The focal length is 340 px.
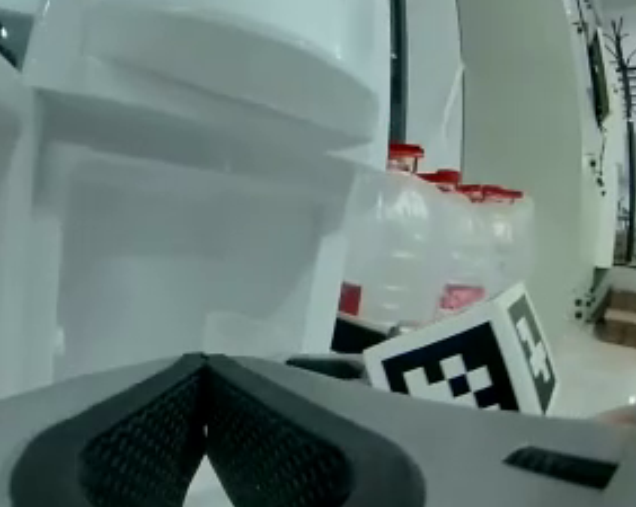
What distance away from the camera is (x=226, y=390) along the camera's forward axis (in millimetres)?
95

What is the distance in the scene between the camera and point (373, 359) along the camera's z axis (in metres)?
0.16

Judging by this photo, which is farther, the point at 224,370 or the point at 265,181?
the point at 265,181

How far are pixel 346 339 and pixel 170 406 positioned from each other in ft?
1.74

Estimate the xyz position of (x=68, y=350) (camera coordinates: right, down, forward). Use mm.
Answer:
(-178, 82, 209)

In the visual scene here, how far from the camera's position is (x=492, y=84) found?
3.738 feet

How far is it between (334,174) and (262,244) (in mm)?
95

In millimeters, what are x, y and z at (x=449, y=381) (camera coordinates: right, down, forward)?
(58, 55, 153)

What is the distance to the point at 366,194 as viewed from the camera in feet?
2.06

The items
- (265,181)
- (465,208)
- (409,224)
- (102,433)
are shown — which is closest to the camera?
(102,433)

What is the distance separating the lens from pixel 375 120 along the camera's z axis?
280mm

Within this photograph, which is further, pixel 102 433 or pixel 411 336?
pixel 411 336

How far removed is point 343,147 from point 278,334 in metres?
0.20

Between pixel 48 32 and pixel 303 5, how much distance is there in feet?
0.74

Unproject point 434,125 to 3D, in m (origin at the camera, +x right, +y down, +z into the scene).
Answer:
(0.468, -0.474, 1.303)

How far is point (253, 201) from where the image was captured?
28.1 centimetres

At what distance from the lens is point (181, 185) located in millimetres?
232

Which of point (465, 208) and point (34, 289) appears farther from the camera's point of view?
point (465, 208)

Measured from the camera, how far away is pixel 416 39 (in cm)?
133.0

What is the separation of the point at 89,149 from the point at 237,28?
121 mm

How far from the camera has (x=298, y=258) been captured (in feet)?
1.11

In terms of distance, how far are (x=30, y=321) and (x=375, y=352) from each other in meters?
0.20

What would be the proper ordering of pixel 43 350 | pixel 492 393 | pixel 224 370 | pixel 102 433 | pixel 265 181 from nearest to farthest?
pixel 102 433 → pixel 224 370 → pixel 492 393 → pixel 43 350 → pixel 265 181
